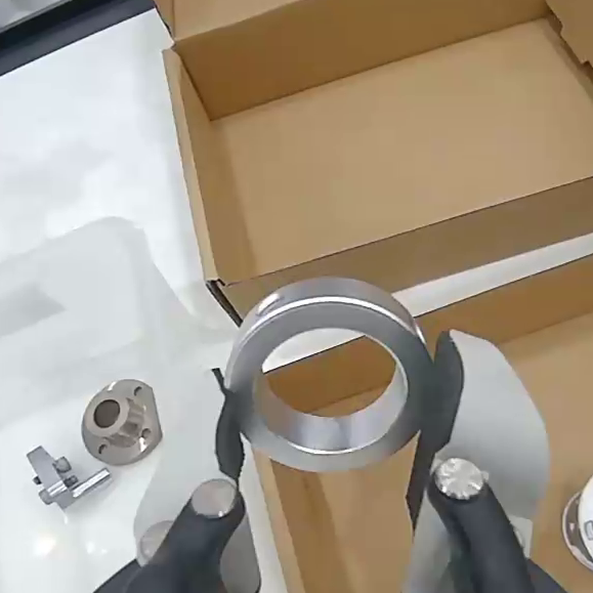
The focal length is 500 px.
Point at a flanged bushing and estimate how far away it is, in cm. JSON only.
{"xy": [120, 422], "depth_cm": 30.1}
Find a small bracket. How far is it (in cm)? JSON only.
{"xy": [58, 480], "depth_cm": 29.4}
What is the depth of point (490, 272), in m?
0.322
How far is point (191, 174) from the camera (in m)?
0.289
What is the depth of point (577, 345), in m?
0.295
